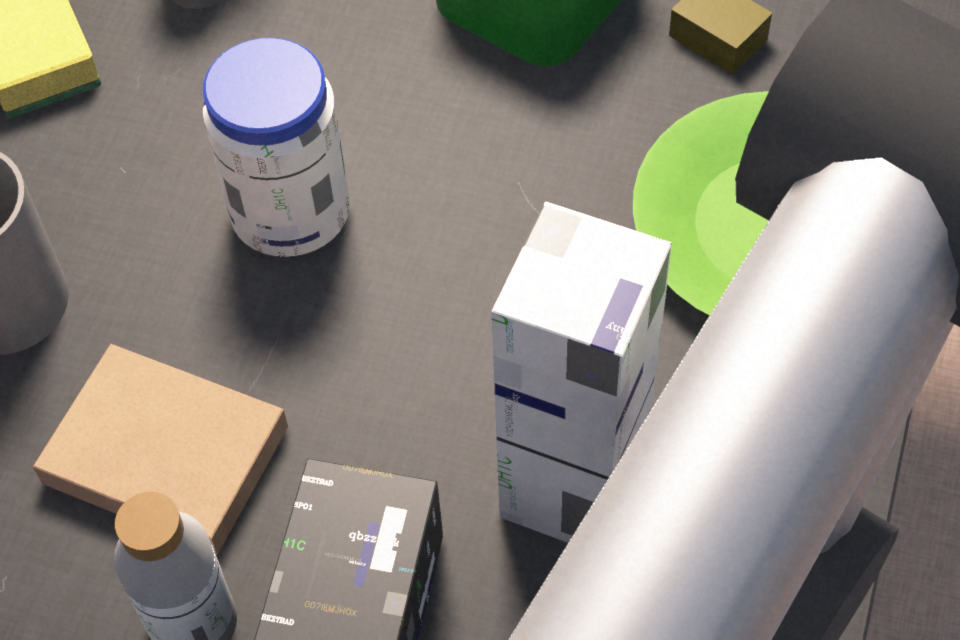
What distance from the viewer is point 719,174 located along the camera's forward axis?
103.8 centimetres

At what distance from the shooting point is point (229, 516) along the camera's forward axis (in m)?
0.914

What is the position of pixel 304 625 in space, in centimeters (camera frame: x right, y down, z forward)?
(-8.5, 14.8, 82.2)

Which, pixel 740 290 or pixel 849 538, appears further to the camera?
pixel 849 538

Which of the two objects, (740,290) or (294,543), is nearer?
(740,290)

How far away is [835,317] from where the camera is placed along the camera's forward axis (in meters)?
0.539

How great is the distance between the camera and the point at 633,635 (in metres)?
0.498

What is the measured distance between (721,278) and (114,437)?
360 mm

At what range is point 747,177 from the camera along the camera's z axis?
0.596 meters

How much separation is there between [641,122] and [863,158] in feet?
1.656

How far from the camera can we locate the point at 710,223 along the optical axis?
1.019 m

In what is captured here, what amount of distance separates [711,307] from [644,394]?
0.142 metres

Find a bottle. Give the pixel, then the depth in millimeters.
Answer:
[171,572], 804 millimeters

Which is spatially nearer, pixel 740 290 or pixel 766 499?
pixel 766 499

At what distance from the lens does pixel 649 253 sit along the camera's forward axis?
0.757m

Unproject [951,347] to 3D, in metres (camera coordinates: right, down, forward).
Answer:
(0.471, 0.027, 1.688)

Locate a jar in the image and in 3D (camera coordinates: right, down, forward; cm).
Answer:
[276,146], at (-11.2, -9.5, 92.8)

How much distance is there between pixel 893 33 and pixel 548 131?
499 millimetres

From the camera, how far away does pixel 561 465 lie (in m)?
0.841
